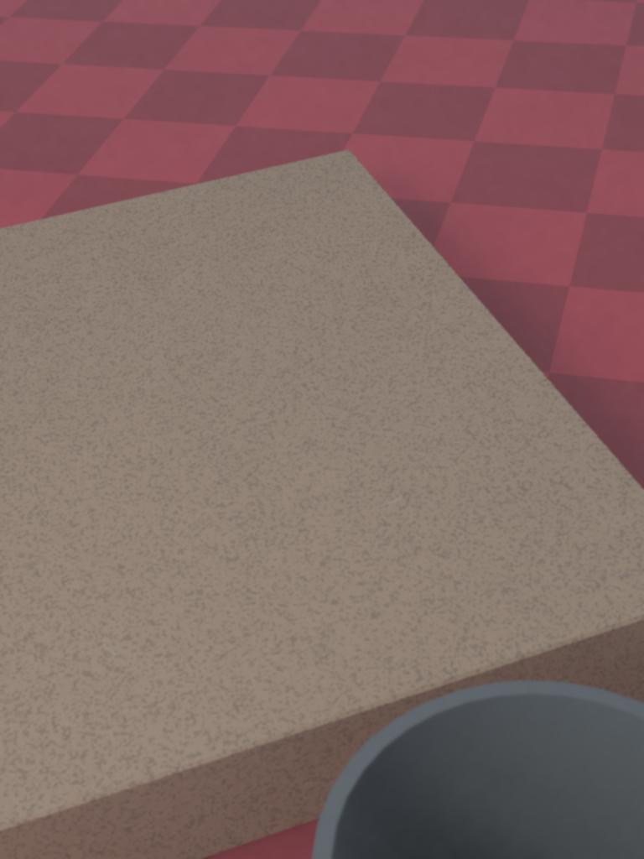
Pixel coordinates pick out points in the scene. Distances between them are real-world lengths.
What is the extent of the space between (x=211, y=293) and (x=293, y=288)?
1.00 inches

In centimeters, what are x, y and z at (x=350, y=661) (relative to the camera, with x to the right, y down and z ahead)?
(0.6, 5.2, 31.2)

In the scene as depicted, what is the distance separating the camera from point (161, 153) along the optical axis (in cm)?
58.5

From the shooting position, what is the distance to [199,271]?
447 millimetres

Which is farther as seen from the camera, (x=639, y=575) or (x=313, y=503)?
(x=313, y=503)

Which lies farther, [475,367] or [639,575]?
[475,367]

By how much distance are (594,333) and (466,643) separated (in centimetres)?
17.8

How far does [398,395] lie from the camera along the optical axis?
1.274 feet

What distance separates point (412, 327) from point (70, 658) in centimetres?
15.2

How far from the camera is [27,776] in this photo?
29.2cm

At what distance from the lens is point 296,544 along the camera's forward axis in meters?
0.343

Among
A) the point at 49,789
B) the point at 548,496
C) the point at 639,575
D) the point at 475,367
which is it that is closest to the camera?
the point at 49,789

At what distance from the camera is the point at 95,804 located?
28.8 centimetres

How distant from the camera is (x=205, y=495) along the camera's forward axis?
36.0cm

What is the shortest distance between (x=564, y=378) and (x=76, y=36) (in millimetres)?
362

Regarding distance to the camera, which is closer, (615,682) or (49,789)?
(49,789)

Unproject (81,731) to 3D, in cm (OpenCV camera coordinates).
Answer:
(-5.2, 6.5, 30.1)

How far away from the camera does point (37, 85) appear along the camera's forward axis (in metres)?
0.646

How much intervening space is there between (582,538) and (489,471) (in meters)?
0.033

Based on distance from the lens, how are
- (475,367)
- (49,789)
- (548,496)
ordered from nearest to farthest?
(49,789) < (548,496) < (475,367)

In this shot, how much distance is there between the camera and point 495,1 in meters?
0.692

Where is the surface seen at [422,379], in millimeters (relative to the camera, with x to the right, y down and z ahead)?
(28, -14, 393)

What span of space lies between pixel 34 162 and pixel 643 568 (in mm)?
353
